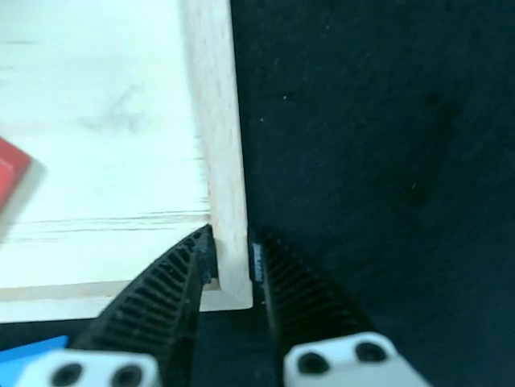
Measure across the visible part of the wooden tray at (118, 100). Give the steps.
Physical size ≈ 6.5 cm
Edges: (34, 161), (241, 161)
Size in the image = 241 - 34 = 207 px
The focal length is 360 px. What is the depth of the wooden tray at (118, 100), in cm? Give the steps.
Depth = focal length * physical size / size in the image = 360 * 6.5 / 207 = 11.3 cm
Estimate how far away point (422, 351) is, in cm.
15.1
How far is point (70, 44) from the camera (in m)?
0.10
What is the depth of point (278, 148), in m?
0.11
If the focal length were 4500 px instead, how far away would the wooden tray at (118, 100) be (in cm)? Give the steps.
Depth = focal length * physical size / size in the image = 4500 * 6.5 / 207 = 141.3 cm
